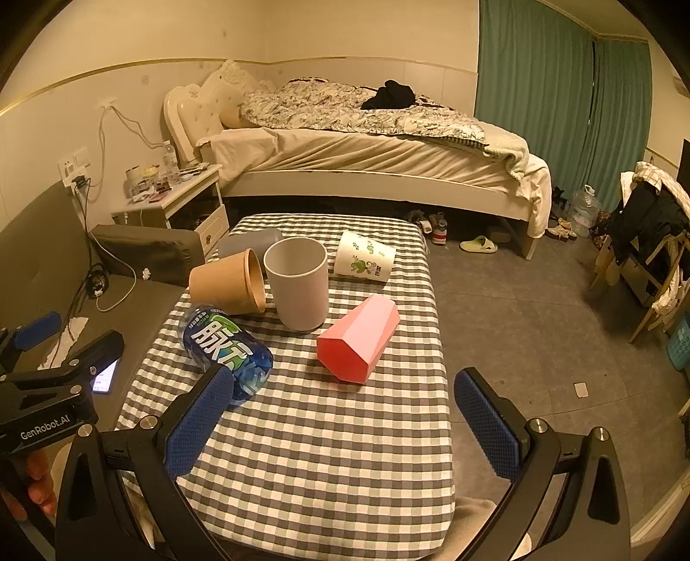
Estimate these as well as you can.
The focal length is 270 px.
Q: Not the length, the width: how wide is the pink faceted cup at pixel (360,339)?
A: 5.7 cm
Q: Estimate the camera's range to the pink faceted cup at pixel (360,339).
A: 25.7 cm
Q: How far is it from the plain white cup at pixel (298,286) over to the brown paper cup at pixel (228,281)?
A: 9.8 cm
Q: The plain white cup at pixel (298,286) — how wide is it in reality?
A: 6.6 cm
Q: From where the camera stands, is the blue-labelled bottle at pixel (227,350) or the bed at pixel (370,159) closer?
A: the blue-labelled bottle
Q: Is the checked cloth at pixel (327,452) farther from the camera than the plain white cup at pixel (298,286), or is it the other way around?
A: the plain white cup
